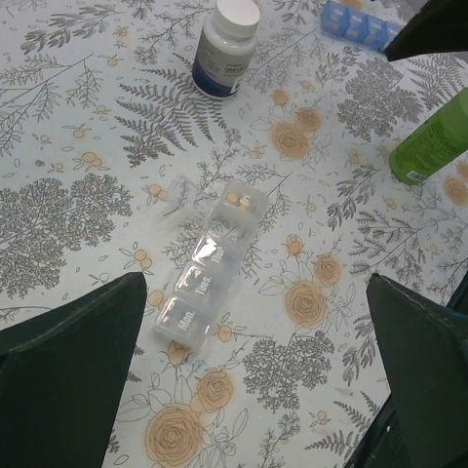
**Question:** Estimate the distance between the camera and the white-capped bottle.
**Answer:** about 32.7 centimetres

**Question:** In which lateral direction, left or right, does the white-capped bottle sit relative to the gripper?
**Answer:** left

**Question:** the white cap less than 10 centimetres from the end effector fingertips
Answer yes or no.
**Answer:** no

